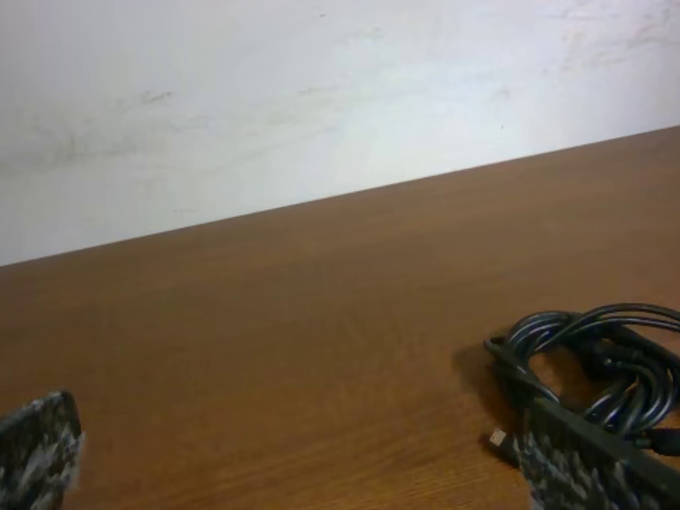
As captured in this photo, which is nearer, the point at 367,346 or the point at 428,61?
the point at 367,346

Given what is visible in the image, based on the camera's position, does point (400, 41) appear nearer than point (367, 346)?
No

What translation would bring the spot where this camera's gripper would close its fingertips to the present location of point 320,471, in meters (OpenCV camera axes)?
(-0.004, 0.096, 0.180)

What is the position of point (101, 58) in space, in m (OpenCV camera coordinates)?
(-0.267, -0.219, 0.493)

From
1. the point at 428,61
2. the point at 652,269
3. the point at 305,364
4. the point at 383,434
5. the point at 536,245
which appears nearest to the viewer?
the point at 383,434

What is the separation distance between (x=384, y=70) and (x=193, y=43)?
233 mm

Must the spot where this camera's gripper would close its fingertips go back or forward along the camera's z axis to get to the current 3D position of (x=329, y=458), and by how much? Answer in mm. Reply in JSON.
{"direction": "forward", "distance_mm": 187}

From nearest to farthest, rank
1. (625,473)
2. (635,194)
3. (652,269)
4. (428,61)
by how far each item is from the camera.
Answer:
(625,473)
(652,269)
(635,194)
(428,61)

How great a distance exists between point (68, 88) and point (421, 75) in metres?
0.42

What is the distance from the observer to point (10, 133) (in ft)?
1.65

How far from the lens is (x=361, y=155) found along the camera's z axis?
2.052 feet

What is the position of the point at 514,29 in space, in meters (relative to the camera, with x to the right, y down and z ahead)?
(0.222, -0.289, 0.600)

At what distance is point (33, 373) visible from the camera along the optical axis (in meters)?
0.38

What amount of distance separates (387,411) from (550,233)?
291 millimetres

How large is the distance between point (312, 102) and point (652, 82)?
1.639 ft

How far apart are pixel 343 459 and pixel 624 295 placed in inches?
10.69

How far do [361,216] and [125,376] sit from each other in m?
0.33

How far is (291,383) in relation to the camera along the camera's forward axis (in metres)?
0.34

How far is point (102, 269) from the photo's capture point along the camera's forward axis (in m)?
0.53

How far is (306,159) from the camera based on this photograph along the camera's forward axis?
1.998 feet

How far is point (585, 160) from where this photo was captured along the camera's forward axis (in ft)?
2.14

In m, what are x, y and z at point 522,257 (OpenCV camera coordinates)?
(0.175, 0.002, 0.458)

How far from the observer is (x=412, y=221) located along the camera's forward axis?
21.52 inches

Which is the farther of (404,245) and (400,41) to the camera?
(400,41)

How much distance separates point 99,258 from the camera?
1.811ft

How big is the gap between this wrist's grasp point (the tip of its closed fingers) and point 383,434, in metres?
0.22

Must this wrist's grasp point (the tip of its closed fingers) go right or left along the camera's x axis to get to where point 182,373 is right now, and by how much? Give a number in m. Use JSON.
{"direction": "left", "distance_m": 0.119}
